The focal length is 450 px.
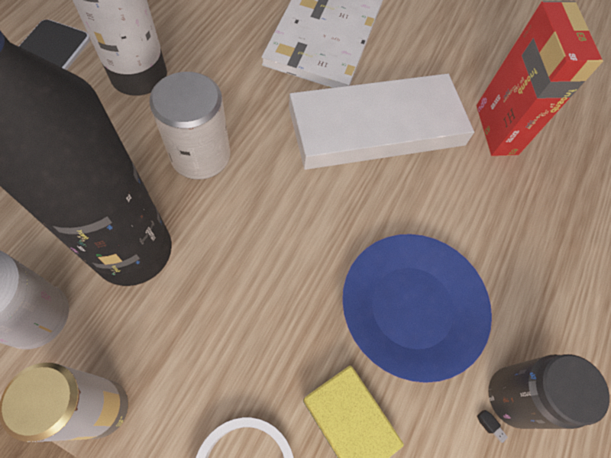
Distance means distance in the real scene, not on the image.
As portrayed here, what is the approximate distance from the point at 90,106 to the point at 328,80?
0.386m

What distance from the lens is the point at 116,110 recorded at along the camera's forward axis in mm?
582

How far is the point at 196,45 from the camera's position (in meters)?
0.637

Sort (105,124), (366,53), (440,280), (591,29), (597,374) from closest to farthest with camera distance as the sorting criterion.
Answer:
1. (105,124)
2. (597,374)
3. (440,280)
4. (366,53)
5. (591,29)

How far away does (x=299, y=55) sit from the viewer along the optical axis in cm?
62.2

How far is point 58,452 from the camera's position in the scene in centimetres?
102.7

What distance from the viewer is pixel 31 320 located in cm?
41.1

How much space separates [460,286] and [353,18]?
0.418m

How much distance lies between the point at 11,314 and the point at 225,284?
0.655 ft

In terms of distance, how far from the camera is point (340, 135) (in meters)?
0.553

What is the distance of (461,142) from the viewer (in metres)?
0.587

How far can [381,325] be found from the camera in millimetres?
486

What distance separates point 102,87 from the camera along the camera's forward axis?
23.46 inches

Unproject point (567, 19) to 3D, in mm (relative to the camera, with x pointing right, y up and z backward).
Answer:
(271, 217, -464)

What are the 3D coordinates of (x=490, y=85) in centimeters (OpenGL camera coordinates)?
(24.1, 18.8, -58.4)

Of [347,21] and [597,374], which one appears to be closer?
[597,374]

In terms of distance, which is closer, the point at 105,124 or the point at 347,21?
the point at 105,124

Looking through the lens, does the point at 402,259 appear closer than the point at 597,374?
No

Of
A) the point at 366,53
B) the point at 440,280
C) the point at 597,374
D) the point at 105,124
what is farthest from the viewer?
the point at 366,53

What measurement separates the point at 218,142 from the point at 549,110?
1.239 feet

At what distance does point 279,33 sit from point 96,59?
0.255 metres

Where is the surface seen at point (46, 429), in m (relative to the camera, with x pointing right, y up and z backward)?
(-0.178, -0.138, -0.309)

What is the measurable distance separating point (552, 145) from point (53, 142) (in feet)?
1.953
